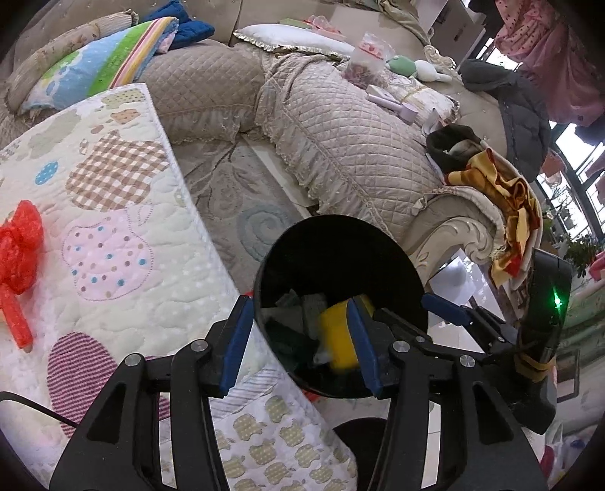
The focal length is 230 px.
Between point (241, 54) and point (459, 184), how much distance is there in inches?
40.03

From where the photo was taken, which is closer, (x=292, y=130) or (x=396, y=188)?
(x=396, y=188)

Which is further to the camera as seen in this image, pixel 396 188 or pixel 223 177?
pixel 223 177

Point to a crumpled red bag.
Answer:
[19, 241]

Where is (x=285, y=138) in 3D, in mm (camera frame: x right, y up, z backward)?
(-56, 443, -884)

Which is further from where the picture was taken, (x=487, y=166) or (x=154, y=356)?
(x=487, y=166)

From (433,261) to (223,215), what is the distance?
693 mm

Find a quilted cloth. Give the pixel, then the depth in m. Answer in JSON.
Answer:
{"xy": [158, 211], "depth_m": 0.181}

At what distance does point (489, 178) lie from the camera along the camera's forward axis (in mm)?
417

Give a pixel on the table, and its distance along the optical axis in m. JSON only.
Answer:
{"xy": [124, 264], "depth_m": 0.148}

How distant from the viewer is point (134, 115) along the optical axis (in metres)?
0.230

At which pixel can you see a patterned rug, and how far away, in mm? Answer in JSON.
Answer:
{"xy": [235, 196], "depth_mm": 838}

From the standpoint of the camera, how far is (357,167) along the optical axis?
2.102 ft

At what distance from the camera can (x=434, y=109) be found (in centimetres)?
72.1

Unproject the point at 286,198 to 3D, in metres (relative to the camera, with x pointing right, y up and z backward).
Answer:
(-0.051, 0.190, -0.911)

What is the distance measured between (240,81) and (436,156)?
2.636 feet

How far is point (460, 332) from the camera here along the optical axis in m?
0.793

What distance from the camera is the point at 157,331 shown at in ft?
0.446

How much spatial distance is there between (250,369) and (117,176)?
22.6 cm

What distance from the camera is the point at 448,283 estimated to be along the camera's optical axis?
0.705m

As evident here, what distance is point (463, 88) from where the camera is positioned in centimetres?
74.3
